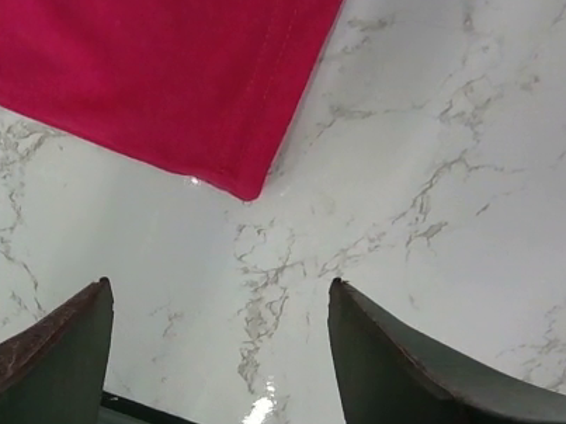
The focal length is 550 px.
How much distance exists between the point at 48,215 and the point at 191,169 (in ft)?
0.241

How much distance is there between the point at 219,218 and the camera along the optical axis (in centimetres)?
24.2

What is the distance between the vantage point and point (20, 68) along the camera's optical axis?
20.4 cm

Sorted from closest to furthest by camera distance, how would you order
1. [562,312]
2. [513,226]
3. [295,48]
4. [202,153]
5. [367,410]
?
[367,410], [295,48], [202,153], [513,226], [562,312]

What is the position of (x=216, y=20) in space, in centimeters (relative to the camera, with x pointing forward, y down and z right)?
(19.7, -6.9, -2.4)

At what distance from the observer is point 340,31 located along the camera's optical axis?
202mm

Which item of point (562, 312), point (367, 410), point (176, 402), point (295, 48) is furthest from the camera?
point (176, 402)

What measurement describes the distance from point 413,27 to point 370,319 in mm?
126

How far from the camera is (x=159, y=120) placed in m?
0.216

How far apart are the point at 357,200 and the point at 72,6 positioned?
0.136 meters

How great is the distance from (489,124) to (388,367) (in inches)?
5.91

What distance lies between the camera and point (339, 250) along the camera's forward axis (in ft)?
0.823

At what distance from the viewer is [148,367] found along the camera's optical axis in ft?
0.956

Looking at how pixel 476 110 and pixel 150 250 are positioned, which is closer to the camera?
pixel 476 110

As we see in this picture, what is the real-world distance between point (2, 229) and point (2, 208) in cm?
1.2

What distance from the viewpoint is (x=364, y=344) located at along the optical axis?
4.47 inches

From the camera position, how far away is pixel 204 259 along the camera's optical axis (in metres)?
0.254

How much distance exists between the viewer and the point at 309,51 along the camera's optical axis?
0.203 meters

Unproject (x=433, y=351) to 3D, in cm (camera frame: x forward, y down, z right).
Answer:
(9.8, 2.4, 2.6)

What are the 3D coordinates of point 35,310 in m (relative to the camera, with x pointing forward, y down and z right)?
(0.271, 0.051, -0.128)

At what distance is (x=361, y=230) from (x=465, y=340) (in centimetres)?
8.5

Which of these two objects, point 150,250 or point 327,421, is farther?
point 327,421

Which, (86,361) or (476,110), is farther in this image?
(476,110)
